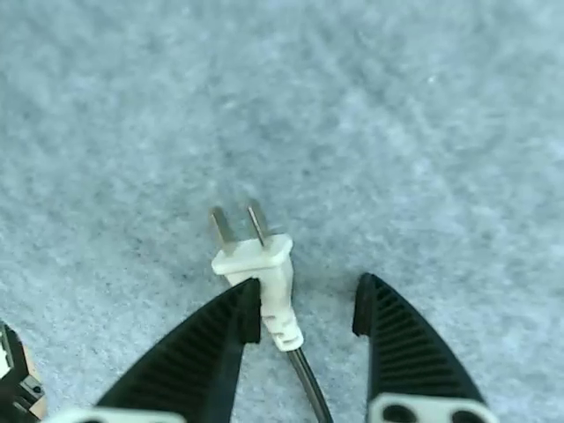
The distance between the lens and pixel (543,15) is 7.9 cm.
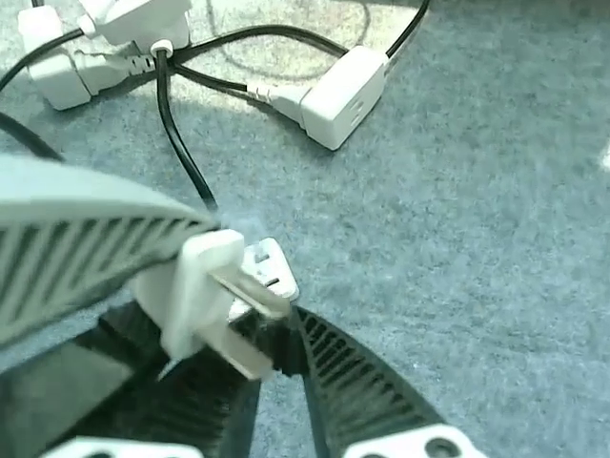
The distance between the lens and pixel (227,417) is 8.2 cm.
